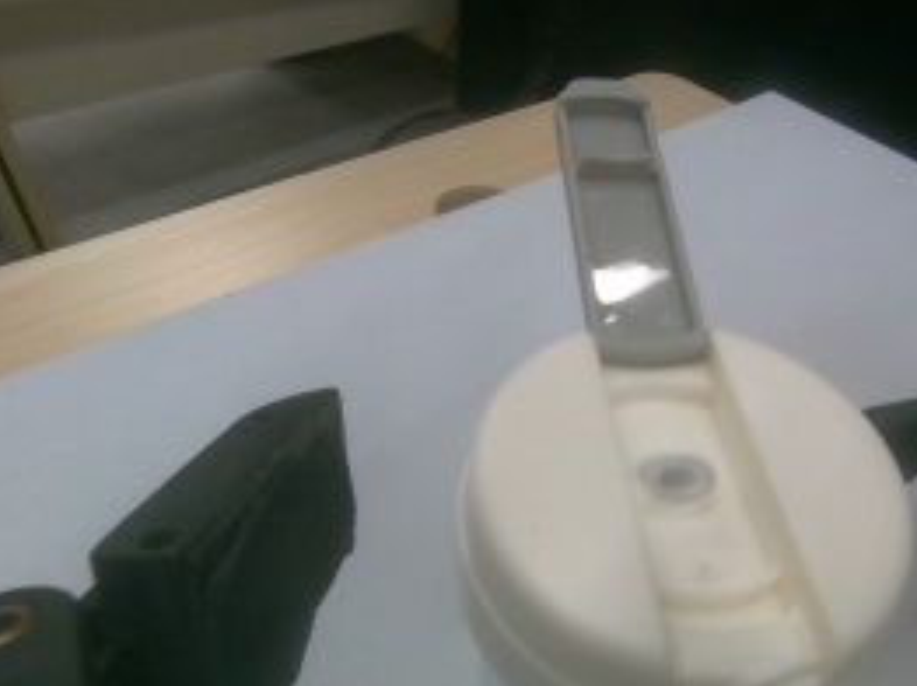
Operator: open gripper how much for the grey flip-up spout? Measure in cm.
Robot: about 2.3 cm
